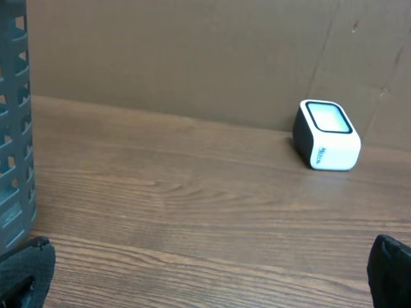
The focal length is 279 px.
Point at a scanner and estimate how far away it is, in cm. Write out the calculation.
Position in the image: (327, 135)
Edge pixels: (293, 132), (359, 139)
Apparent size = √((359 - 293)² + (139 - 132)²) = 66 px
Actual size ≈ 11.5 cm
Depth = focal length × actual size / apparent size = 279 × 11.5 / 66 = 48.6 cm
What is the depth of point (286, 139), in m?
0.58
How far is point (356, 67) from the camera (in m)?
0.54
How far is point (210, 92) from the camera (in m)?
0.60
